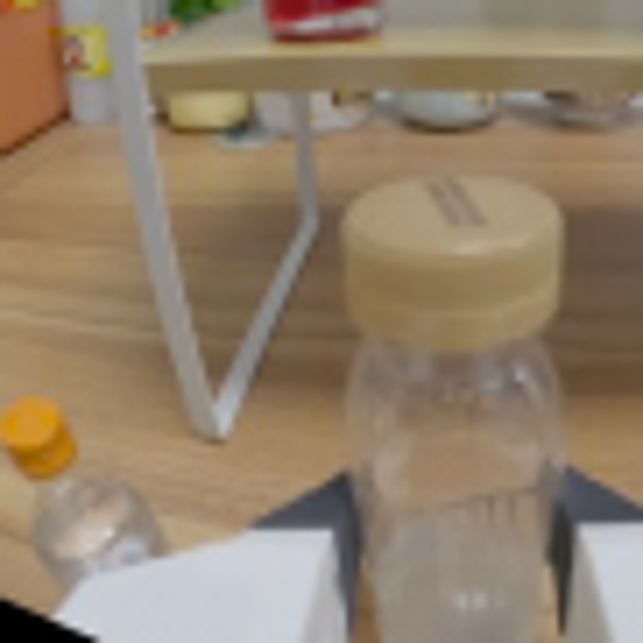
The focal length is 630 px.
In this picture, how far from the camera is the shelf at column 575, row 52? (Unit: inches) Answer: ~5.7 in.
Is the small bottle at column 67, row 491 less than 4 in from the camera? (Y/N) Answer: N.
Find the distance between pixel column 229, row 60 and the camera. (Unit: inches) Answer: ~6.5 in.
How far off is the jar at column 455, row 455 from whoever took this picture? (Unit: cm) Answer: ~9.6 cm.
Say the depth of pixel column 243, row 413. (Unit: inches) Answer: ~11.0 in.
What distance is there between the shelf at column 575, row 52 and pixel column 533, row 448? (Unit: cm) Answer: ~11.0 cm.
